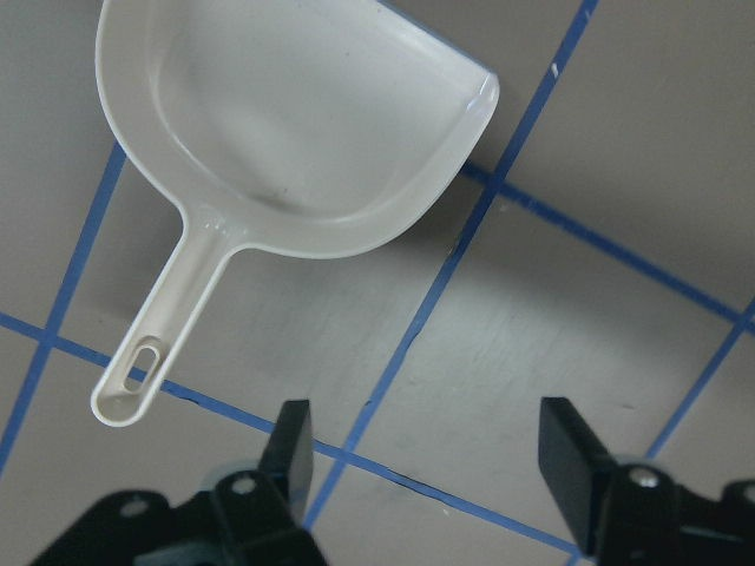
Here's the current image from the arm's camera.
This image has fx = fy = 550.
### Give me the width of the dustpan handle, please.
2.9 cm

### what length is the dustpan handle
13.3 cm

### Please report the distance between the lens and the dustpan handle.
31.9 cm

